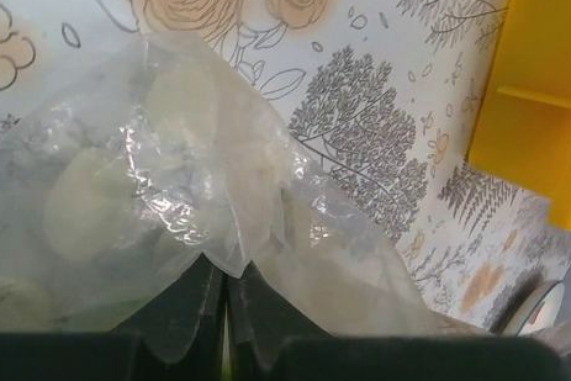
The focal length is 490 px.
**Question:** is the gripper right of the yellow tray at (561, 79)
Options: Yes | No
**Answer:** No

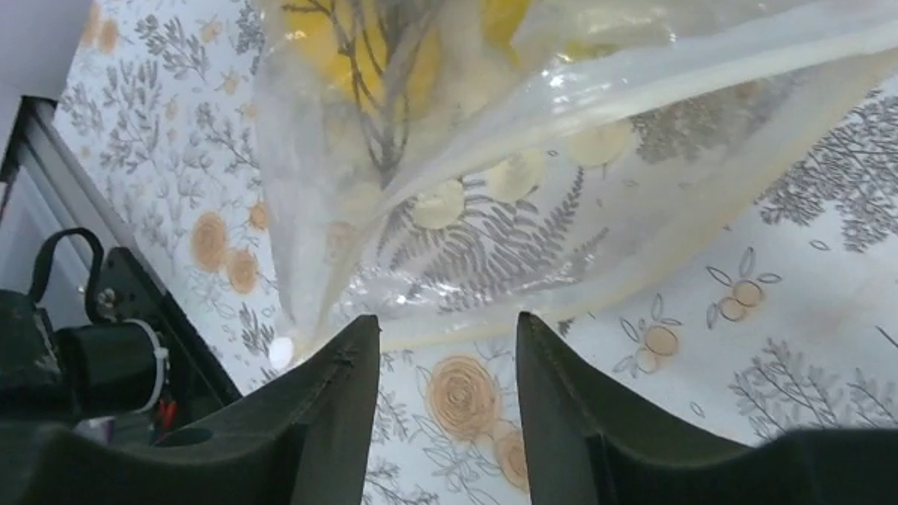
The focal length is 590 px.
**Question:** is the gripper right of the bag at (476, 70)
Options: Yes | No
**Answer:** No

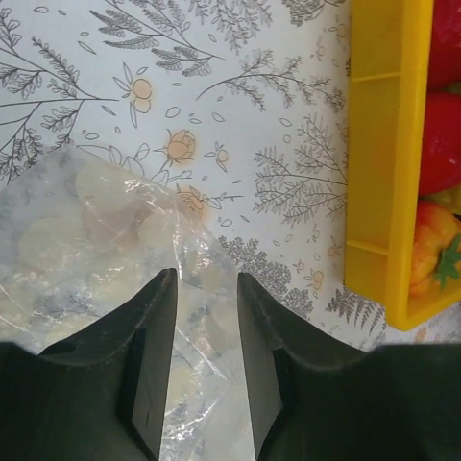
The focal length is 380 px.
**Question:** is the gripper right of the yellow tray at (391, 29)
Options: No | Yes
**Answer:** No

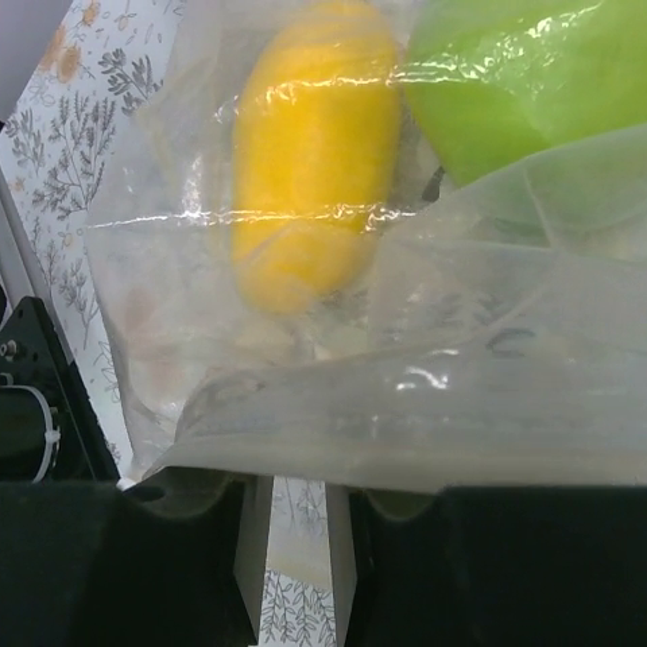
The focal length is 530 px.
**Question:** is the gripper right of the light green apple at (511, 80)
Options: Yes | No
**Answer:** No

